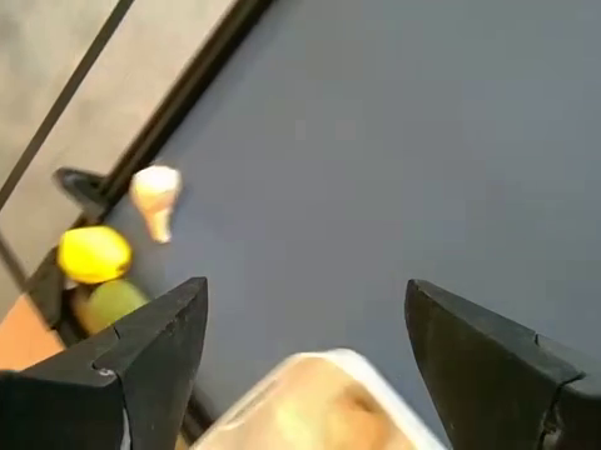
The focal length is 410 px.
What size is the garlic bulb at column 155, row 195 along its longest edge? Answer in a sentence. I make the garlic bulb at column 155, row 195 about 2.2 in.
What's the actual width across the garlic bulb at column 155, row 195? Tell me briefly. The garlic bulb at column 155, row 195: about 1.5 in.
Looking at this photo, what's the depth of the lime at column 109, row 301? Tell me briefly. Roughly 13.3 in.
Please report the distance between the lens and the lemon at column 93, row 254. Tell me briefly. Approximately 13.8 in.
